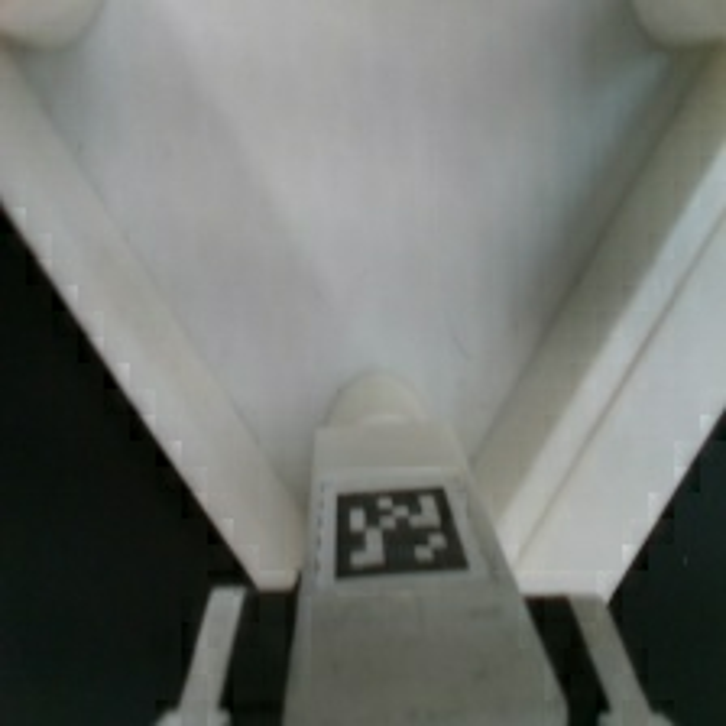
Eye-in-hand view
**whats closer to the camera pixel (656, 649) or pixel (422, 128)**
Pixel (422, 128).

**Does the gap between the lens and pixel (102, 118) exceed 7 inches? True or false?**
False.

**Is pixel (672, 377) set back farther from the camera than pixel (688, 591)? True or false?**
False.

**Find the depth of pixel (526, 92).**
Approx. 5.3 inches.

**What's the straight distance from pixel (656, 649) over to pixel (526, 92)?**
Approx. 4.1 inches.

**Would pixel (701, 510) be more than 10 inches from the camera in this shot? True or false?**
False.

